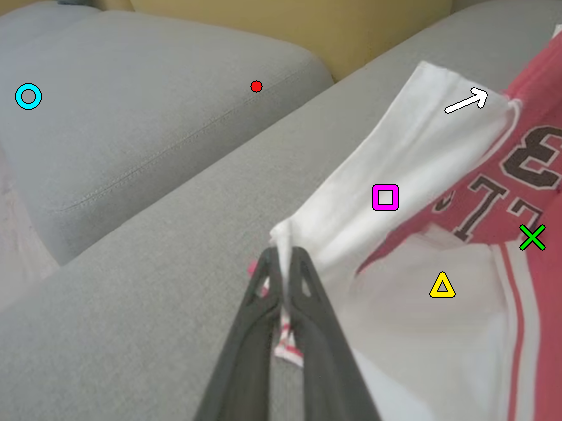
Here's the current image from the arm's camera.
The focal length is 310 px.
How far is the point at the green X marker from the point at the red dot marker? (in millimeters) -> The distance is about 446 millimeters.
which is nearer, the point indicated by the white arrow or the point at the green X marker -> I'd say the point indicated by the white arrow.
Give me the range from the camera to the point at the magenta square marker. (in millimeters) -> About 124 millimeters from the camera.
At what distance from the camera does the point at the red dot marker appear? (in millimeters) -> Roughly 522 millimeters.
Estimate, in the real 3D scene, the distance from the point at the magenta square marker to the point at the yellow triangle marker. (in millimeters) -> About 95 millimeters.
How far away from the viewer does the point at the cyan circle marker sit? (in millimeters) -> It's 651 millimeters away.
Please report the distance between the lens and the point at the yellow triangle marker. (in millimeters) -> Somewhere near 183 millimeters.
